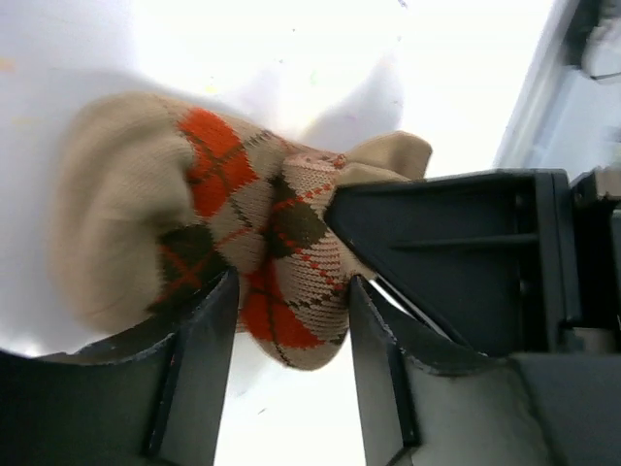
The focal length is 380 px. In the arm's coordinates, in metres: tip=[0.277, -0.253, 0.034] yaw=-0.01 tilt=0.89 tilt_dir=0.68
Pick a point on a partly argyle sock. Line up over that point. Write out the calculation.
Partly argyle sock: at (176, 193)
Going straight down, the gripper lands at: (294, 280)
Offset right in the image ≈ -0.040 m
Offset up in the image ≈ 0.042 m
Image right, in the arm's axes = (cos(yaw), sin(yaw)) = (cos(-0.01), sin(-0.01)) = (1.000, -0.010)
Image up, in the arm's axes = (-sin(yaw), cos(yaw)) = (0.010, 1.000)
Move = offset right × image right + offset up × image up = -0.040 × (1.000, -0.010) + 0.042 × (0.010, 1.000) = (-0.040, 0.042) m
Goal = tip + move = (0.277, -0.253) + (-0.040, 0.042) = (0.237, -0.211) m
Length of the move = √((-0.040)² + 0.042²) = 0.058 m
Lined up already (within 0.02 m)? 0.058 ≥ 0.02, so no
